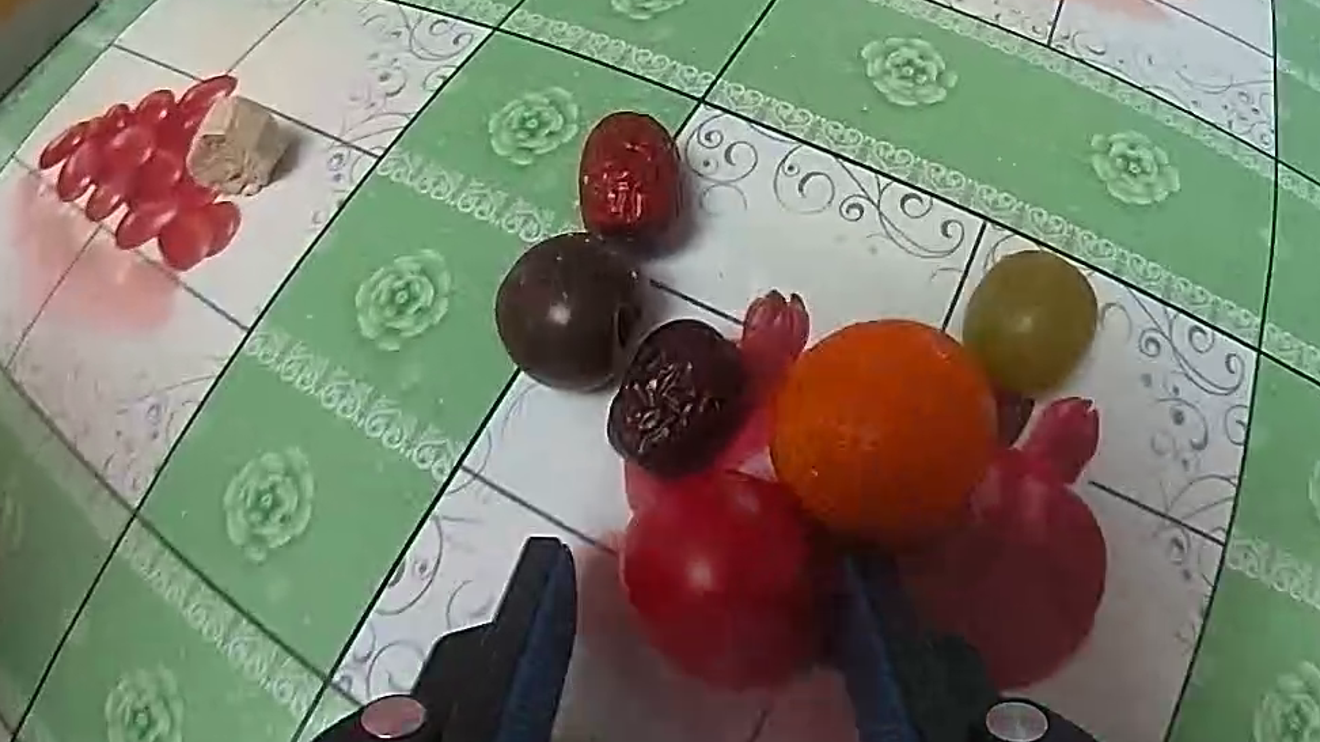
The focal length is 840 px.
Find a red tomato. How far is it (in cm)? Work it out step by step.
Pixel: (721, 578)
Edge pixels: (631, 604), (817, 558)
Size in the image = √((817 - 631)² + (604 - 558)²) = 192 px
True size ≈ 2.7 cm
Distance from the camera = focal length · true size / size in the image = 840 · 2.7 / 192 = 11.8 cm
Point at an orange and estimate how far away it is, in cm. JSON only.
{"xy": [884, 426], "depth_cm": 11.5}
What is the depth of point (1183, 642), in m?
0.123
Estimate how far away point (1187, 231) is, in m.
0.162
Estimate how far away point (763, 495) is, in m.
0.117
